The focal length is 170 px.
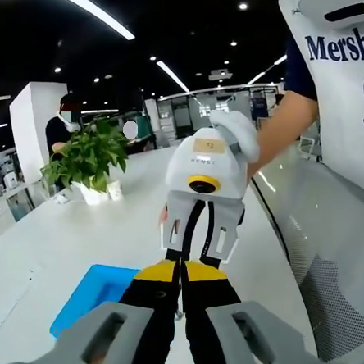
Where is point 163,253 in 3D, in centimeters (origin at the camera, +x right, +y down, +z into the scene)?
(-3.9, 15.3, 34.6)

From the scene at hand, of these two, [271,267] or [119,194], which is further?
[119,194]

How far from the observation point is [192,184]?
148 mm

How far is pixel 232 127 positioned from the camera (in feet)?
0.471

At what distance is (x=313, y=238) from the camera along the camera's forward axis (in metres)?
0.238

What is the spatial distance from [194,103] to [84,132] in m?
4.967

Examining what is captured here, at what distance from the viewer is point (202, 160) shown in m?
0.137

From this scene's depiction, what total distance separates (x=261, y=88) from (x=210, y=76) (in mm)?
1825

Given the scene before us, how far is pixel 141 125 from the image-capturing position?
175.9 centimetres

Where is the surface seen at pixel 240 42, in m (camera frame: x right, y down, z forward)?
(1.308, -3.118, 2.753)

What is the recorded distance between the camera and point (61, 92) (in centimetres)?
257.7

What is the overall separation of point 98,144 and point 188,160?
0.557 metres

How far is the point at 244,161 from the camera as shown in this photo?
0.503 ft

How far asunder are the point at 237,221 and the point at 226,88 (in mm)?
5661

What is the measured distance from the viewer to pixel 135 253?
0.357m

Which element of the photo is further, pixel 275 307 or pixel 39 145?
pixel 39 145
